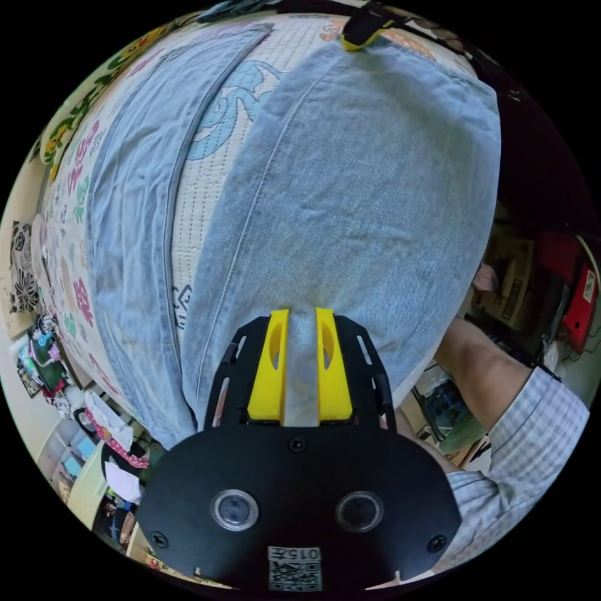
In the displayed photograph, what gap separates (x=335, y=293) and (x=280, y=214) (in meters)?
0.065

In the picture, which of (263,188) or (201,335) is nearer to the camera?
(263,188)

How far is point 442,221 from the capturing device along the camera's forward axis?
0.092 metres

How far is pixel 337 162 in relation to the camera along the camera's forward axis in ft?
0.274

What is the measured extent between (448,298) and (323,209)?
0.380 ft

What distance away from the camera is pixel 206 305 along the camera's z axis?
0.123m

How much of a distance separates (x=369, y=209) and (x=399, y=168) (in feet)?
0.120

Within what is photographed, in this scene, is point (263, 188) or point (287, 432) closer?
point (287, 432)

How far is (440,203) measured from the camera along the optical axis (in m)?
0.087

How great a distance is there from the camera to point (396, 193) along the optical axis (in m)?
0.089

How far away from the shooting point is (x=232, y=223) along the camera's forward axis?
0.101m

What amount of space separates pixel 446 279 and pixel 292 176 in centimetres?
13.1

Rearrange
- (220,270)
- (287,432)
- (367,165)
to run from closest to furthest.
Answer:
1. (287,432)
2. (367,165)
3. (220,270)

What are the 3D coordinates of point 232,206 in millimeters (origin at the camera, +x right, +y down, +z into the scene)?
(-46, -64, 97)

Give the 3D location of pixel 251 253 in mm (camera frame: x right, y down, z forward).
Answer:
(-35, -35, 110)

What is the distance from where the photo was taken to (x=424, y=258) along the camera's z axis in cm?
10.5

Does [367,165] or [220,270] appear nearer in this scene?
[367,165]

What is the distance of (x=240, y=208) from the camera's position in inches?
3.84

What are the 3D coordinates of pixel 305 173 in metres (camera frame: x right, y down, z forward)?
(0.001, -0.081, 0.089)

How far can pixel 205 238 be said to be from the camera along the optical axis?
0.340ft

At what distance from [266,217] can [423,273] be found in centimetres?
11.5

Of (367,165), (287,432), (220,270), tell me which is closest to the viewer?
(287,432)

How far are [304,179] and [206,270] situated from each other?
0.089 m
